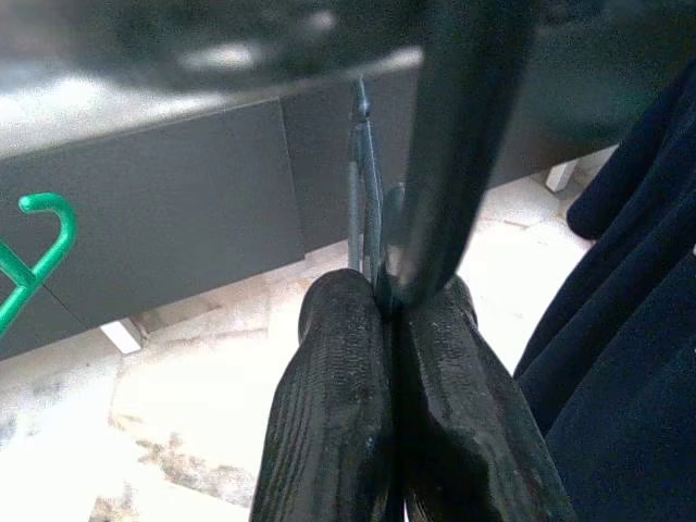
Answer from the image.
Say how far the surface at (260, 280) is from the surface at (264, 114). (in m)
0.546

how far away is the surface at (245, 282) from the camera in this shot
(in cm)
98.8

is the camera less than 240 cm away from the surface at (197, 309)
yes

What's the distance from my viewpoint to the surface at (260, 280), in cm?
99.3

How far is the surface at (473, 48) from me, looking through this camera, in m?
0.061

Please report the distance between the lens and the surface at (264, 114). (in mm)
502

